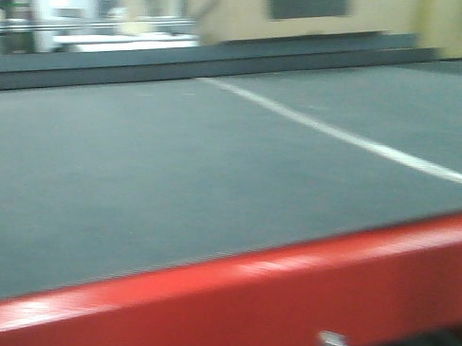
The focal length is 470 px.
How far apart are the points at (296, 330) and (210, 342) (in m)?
0.067
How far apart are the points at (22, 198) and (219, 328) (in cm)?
27.8
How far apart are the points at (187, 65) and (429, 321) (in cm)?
94.0
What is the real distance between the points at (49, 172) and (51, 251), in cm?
21.9
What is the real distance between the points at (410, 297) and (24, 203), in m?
0.366
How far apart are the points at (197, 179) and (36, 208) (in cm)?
18.7
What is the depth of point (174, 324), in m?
0.314
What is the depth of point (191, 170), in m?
0.578
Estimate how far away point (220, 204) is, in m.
0.473
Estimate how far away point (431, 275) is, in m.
0.356
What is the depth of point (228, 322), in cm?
32.3
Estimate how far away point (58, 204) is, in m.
0.482
